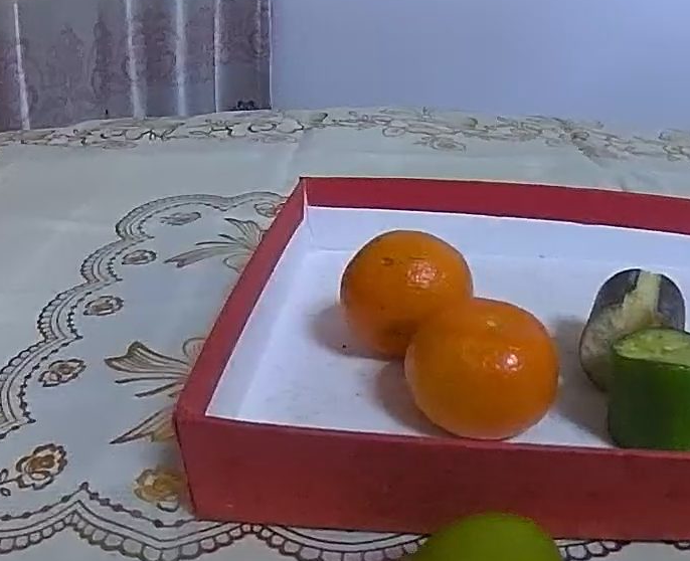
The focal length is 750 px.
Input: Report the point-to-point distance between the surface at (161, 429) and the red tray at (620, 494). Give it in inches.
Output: 5.5 inches.
